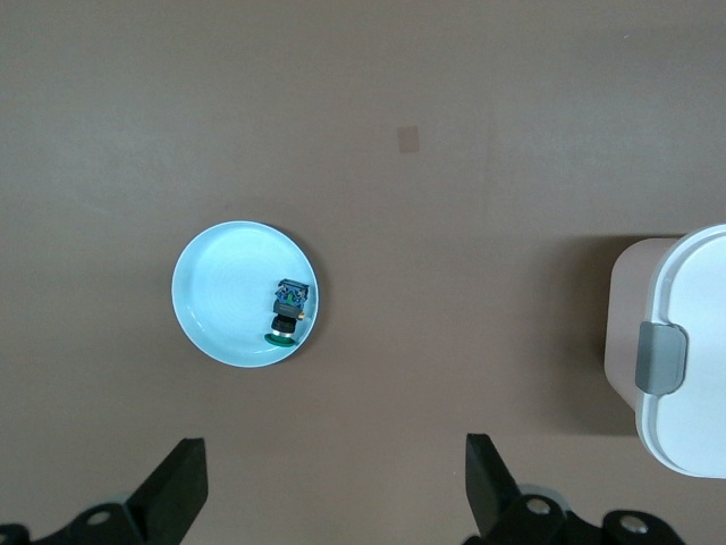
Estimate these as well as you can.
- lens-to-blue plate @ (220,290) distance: 0.560 metres
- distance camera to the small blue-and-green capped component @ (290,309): 0.526 metres
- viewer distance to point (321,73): 0.509 metres
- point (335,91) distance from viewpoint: 0.511 metres
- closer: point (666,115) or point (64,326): point (666,115)
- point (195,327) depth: 0.564 metres
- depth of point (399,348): 0.557 metres
